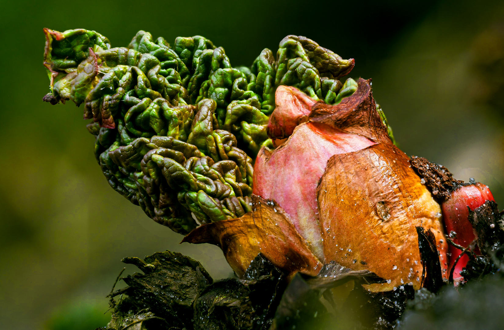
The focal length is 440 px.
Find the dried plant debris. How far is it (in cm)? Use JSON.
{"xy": [429, 260], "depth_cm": 9.5}
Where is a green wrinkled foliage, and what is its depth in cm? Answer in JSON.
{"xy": [182, 114], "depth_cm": 12.4}
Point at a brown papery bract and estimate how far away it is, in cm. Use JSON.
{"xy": [377, 215], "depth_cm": 10.3}
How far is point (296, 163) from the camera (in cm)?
11.2
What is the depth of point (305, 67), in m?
0.138
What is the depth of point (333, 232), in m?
0.104
